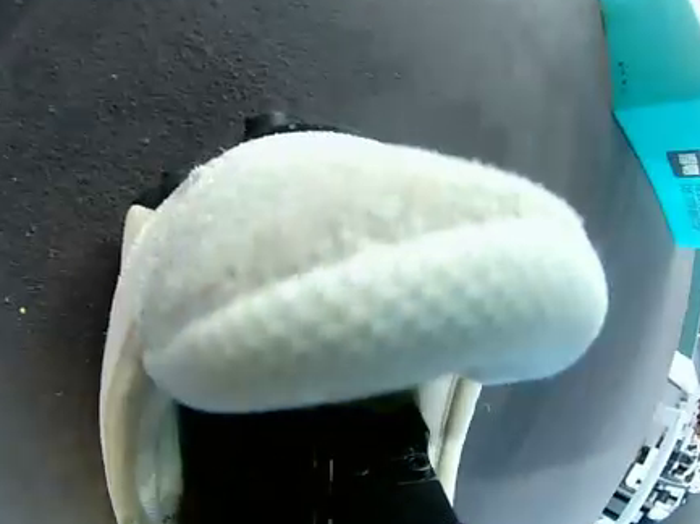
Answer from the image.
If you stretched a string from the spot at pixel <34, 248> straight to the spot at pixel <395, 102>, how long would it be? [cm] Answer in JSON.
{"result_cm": 17.2}
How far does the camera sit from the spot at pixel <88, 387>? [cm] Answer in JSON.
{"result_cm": 10.5}
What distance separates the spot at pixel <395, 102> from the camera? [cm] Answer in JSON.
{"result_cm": 14.6}
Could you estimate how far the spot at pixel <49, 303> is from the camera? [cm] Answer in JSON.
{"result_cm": 9.7}
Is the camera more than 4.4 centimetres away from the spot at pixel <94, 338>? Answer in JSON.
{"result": true}
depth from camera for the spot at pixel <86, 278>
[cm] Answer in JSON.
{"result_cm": 10.3}
